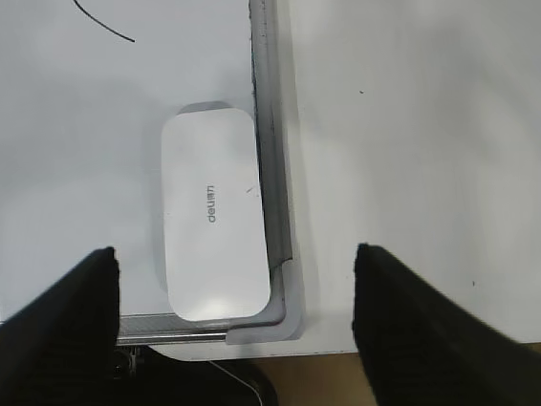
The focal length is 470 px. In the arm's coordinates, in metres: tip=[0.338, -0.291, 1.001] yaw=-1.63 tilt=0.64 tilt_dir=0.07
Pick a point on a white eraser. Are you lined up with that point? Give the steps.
White eraser: pixel (218, 273)
Going straight down, the gripper lands at: (254, 276)
Gap right in the picture: about -0.021 m
Gap up in the picture: about 0.002 m
Picture right, in the arm's axes = (cos(yaw), sin(yaw)) = (cos(-1.63), sin(-1.63)) = (-0.059, -0.998)
Picture up, in the arm's axes = (-sin(yaw), cos(yaw)) = (0.998, -0.059)
Move = gap right * picture right + gap up * picture up = -0.021 * (-0.059, -0.998) + 0.002 * (0.998, -0.059) = (0.003, 0.021) m
Target = tip + move = (0.338, -0.291) + (0.003, 0.021) = (0.341, -0.270) m
Length of the move = sqrt(0.003^2 + 0.021^2) = 0.021 m
Lined up (within 0.02 m)? 0.021 >= 0.02, so no
